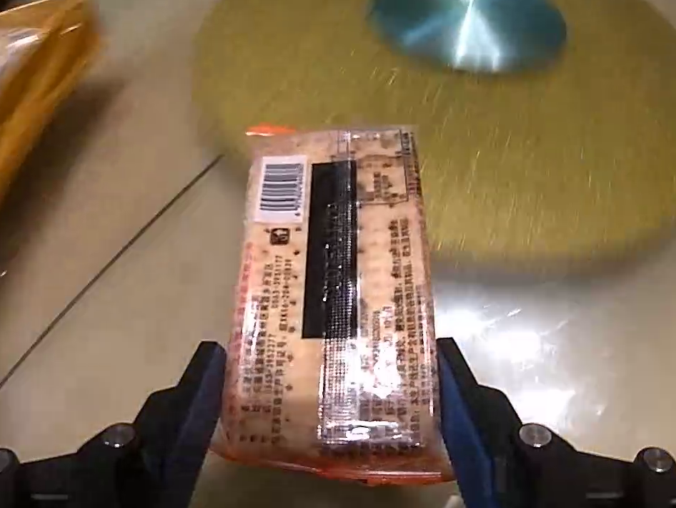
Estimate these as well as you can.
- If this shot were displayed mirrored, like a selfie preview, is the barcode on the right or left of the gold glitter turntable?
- Right
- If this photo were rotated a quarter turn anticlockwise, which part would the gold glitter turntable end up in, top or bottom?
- Top
